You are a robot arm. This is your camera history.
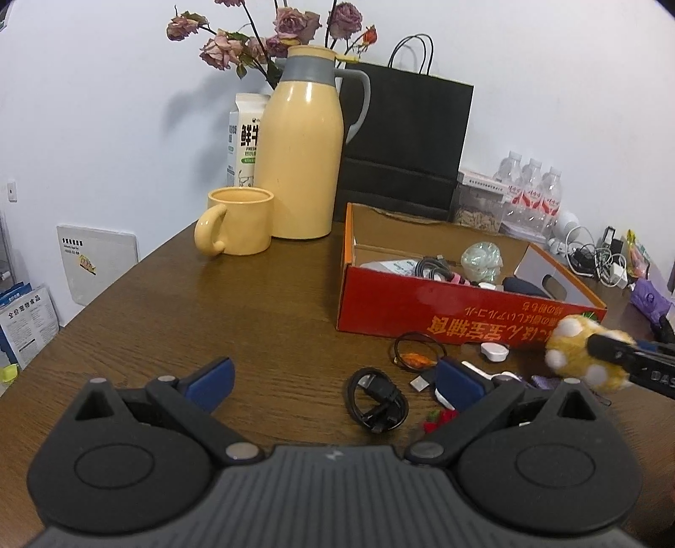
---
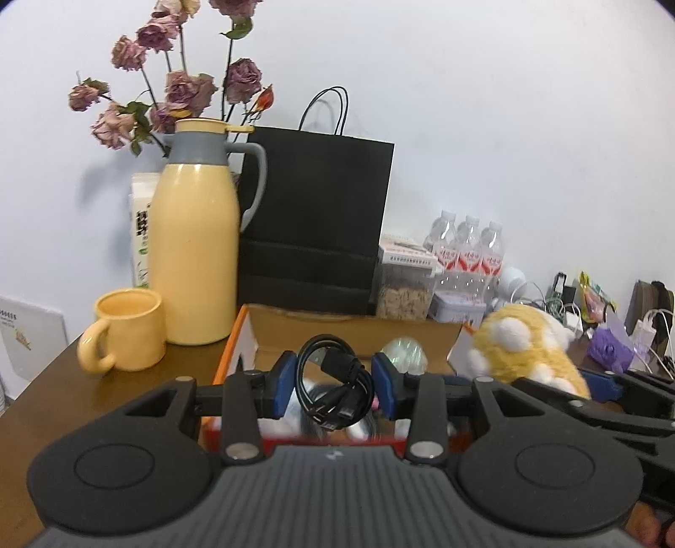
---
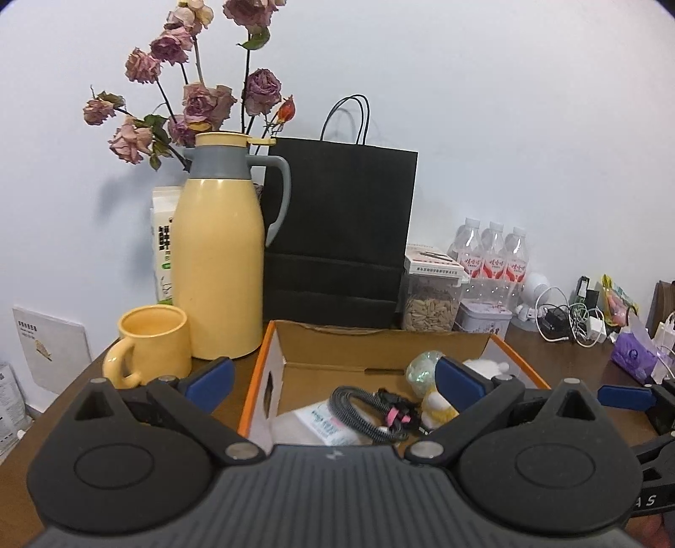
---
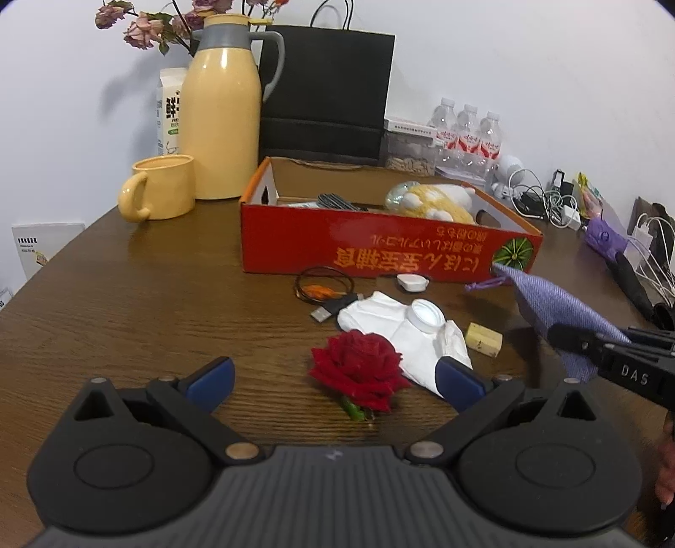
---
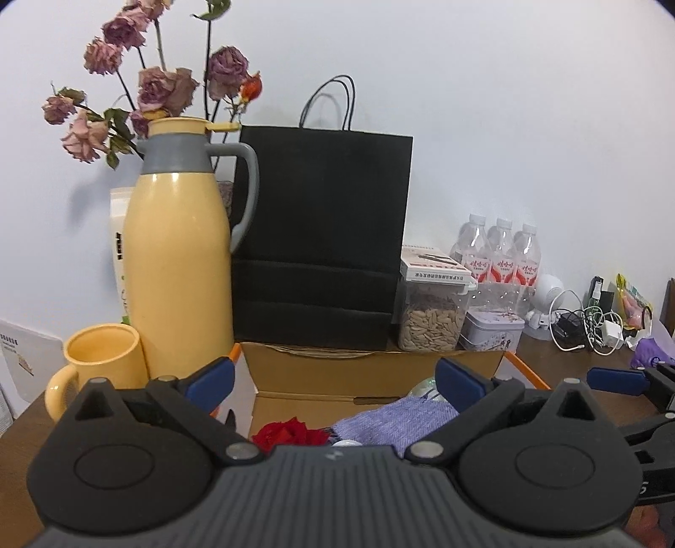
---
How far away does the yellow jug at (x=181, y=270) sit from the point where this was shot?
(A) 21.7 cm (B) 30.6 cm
(B)
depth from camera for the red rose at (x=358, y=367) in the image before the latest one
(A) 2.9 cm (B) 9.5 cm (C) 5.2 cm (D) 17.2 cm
(D)
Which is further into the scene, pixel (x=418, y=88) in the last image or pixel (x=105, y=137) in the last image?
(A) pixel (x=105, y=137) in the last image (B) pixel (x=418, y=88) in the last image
(B)
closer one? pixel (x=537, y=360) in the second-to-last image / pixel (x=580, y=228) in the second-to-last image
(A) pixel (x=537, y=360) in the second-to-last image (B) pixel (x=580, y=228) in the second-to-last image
(A)
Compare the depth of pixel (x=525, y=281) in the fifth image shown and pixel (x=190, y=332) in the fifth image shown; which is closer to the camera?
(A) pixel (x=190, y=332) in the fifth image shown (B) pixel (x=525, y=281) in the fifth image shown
(A)
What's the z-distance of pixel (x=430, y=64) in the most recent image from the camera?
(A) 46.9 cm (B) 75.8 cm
(A)
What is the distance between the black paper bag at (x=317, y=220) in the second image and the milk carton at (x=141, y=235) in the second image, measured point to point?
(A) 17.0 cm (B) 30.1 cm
(B)
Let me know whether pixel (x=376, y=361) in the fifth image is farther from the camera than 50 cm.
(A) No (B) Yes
(A)
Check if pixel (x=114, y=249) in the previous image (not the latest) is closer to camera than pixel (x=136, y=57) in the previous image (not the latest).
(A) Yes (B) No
(A)
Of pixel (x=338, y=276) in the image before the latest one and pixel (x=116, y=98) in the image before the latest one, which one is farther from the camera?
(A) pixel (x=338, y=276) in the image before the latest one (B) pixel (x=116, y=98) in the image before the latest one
(B)
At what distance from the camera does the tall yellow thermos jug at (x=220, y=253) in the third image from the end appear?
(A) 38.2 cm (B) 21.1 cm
(A)
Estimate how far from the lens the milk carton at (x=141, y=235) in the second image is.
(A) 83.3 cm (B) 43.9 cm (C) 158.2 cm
(B)
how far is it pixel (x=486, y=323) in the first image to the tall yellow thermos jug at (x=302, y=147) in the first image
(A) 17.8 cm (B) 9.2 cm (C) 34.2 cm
(C)
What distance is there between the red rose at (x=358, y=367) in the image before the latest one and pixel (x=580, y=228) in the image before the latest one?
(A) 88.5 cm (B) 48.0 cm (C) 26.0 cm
(A)
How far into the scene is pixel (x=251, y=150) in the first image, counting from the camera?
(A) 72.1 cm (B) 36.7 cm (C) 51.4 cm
(C)
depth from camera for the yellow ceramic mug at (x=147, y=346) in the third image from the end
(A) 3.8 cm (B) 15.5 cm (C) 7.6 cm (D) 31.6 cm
(D)
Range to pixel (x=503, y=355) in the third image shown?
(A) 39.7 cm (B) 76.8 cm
(A)
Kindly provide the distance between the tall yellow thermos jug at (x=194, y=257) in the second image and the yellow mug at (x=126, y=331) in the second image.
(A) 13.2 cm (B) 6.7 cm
(A)
